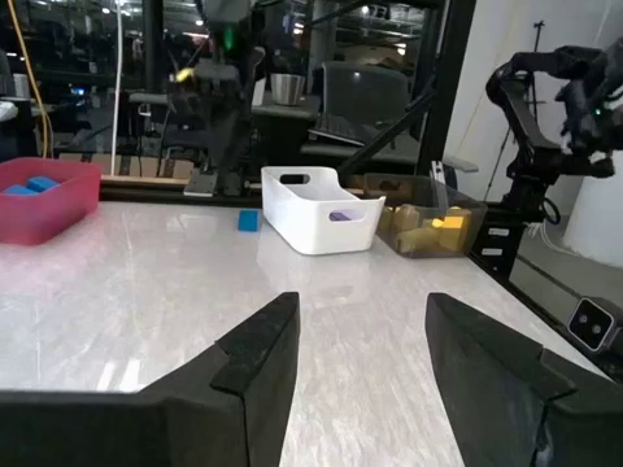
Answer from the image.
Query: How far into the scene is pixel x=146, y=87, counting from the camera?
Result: 113.2cm
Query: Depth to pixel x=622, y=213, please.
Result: 279.6cm
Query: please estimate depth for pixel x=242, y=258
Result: 56.7cm
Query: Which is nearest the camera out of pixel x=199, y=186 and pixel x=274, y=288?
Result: pixel x=274, y=288
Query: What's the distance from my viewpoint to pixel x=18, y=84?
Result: 201.1cm
